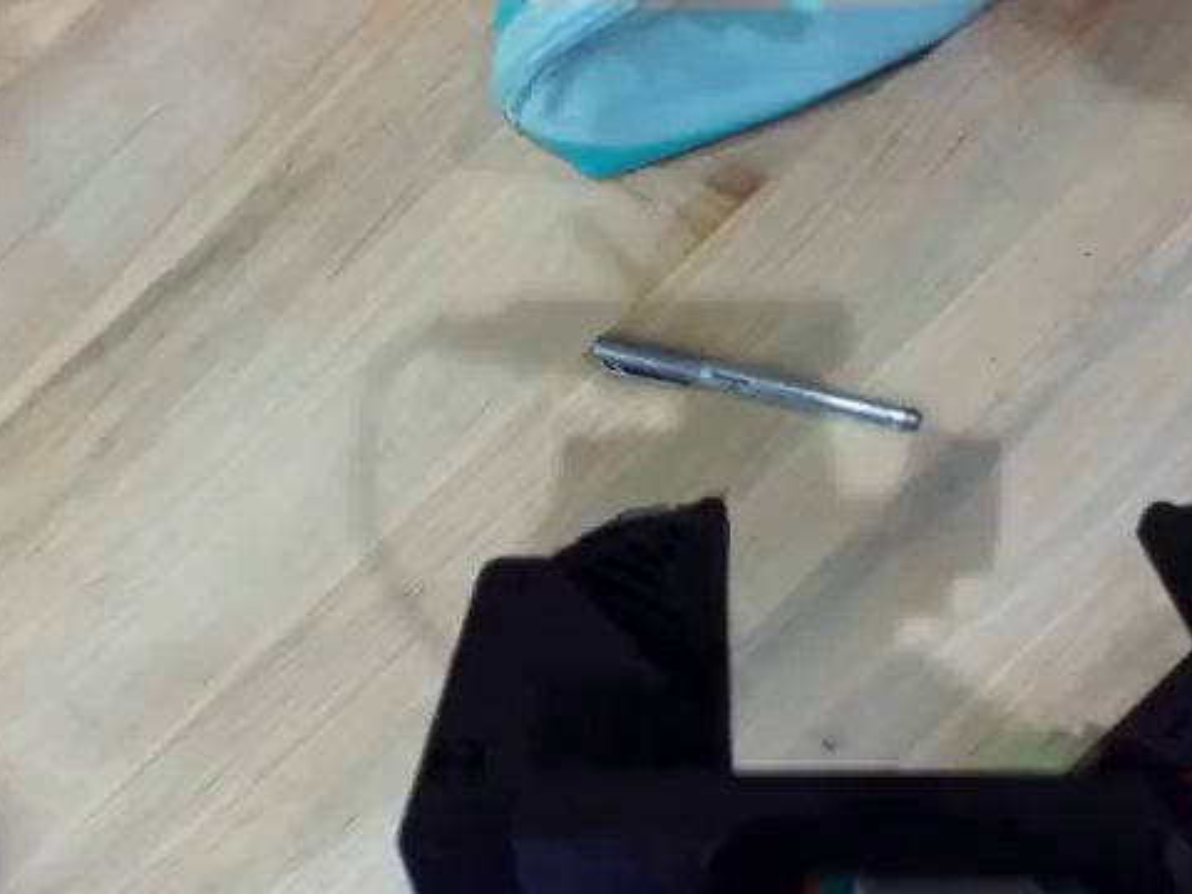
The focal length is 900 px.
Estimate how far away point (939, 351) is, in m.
0.395
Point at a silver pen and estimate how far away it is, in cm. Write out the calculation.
Position in the image: (644, 361)
Opposite edges: (591, 351), (920, 416)
Apparent size = sqrt((920 - 591)**2 + (416 - 351)**2) = 335 px
Real size ~ 14.2 cm
Distance = focal length * real size / apparent size = 900 * 14.2 / 335 = 38.1 cm
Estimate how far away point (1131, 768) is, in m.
0.408
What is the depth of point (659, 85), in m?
0.325
